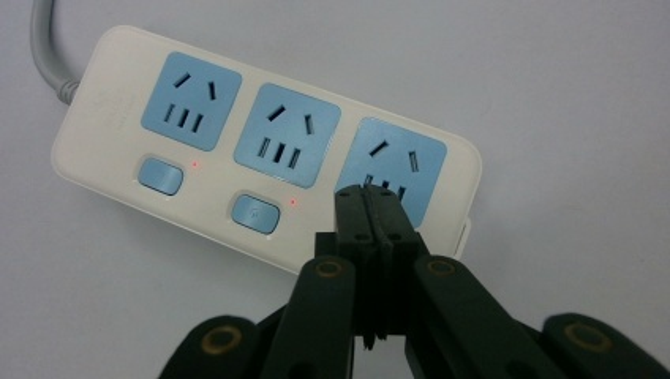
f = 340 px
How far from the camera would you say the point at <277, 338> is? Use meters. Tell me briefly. Relative to the camera, the point at <277, 338> sits at a depth of 0.053 meters.
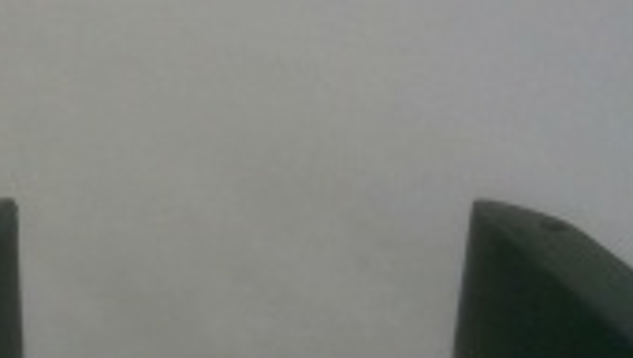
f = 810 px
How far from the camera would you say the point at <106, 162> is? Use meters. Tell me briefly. Relative to the camera, the point at <106, 162> sits at a depth of 0.194 meters.
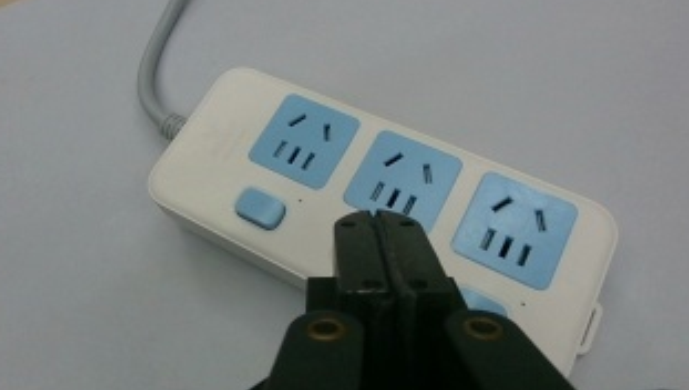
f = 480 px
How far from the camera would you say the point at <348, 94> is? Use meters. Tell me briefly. Relative to the camera, the point at <348, 94> sits at a depth of 0.236 meters.
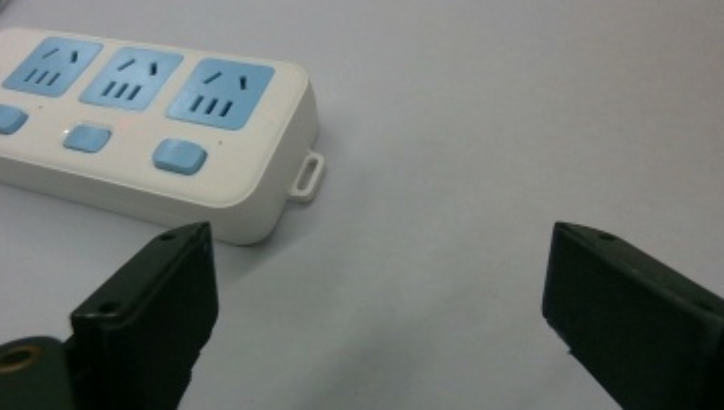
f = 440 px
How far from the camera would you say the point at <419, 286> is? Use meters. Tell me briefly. Relative to the camera, the point at <419, 286> sits at a depth of 0.156 meters.
